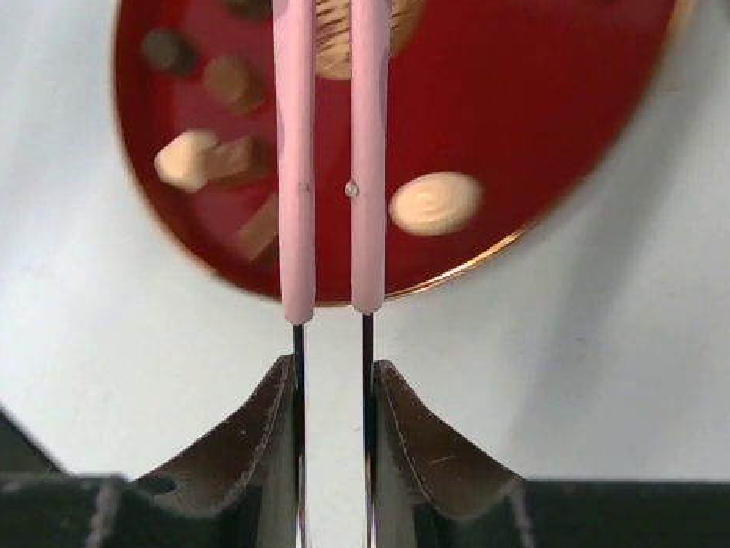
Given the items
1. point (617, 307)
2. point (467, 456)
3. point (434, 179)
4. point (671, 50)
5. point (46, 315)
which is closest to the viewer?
point (467, 456)

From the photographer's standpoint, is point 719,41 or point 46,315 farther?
point 46,315

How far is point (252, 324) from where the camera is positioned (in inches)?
12.78

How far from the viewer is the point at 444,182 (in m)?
0.269

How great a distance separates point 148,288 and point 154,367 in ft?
0.154

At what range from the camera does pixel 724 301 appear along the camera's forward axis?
0.229 metres

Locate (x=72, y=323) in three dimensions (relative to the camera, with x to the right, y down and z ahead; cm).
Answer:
(-19.0, 3.2, 38.8)

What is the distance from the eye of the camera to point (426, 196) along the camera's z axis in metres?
0.270

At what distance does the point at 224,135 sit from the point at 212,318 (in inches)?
4.02

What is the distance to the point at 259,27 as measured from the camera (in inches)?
13.33

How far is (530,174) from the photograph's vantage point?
26.4 centimetres

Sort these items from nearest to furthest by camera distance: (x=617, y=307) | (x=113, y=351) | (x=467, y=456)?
1. (x=467, y=456)
2. (x=617, y=307)
3. (x=113, y=351)

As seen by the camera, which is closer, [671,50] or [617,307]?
[671,50]

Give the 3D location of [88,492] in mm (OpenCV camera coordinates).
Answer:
(-15, 12, 33)

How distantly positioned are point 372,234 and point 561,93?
0.616 feet

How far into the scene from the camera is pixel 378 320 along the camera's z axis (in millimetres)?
292

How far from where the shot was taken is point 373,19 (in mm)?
97

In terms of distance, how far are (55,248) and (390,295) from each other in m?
0.263

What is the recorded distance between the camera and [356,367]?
0.966 feet

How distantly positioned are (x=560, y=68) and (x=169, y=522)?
0.265 meters

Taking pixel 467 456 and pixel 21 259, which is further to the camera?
pixel 21 259

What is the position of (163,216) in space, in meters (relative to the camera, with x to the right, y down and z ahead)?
(-0.110, -0.031, 0.331)

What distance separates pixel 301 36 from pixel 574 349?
0.198m
